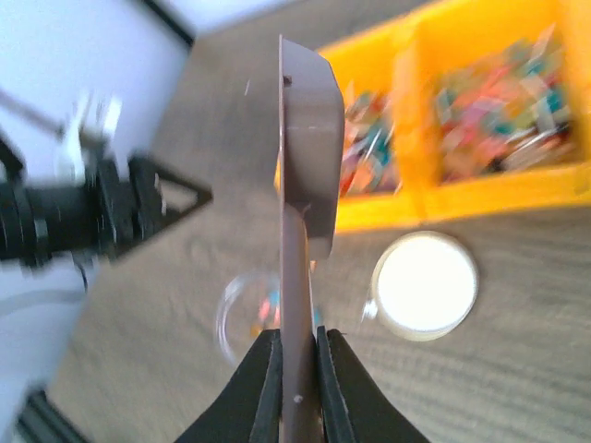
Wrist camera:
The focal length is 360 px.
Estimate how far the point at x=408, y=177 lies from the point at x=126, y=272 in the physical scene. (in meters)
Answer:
0.458 meters
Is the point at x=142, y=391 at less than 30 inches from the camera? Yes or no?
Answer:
Yes
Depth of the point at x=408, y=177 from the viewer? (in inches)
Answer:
11.3 inches
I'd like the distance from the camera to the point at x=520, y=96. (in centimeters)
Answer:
30.3 centimeters
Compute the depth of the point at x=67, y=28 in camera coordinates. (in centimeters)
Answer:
60.1 centimeters
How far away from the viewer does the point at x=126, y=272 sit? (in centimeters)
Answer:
55.7 centimeters
